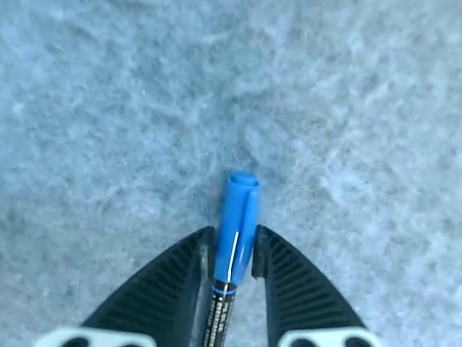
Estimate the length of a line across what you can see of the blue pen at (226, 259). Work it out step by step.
True size ≈ 1.2 cm
Edge pixels: (215, 258), (248, 263)
Apparent size = √((248 - 215)² + (263 - 258)²) = 33 px
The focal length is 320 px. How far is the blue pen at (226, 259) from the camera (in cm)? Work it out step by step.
Distance from the camera = focal length × true size / apparent size = 320 × 1.2 / 33 = 11.6 cm
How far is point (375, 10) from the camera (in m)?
0.101
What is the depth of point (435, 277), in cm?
13.3
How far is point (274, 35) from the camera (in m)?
0.104
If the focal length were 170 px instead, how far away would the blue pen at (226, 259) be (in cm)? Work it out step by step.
Distance from the camera = focal length × true size / apparent size = 170 × 1.2 / 33 = 6.2 cm
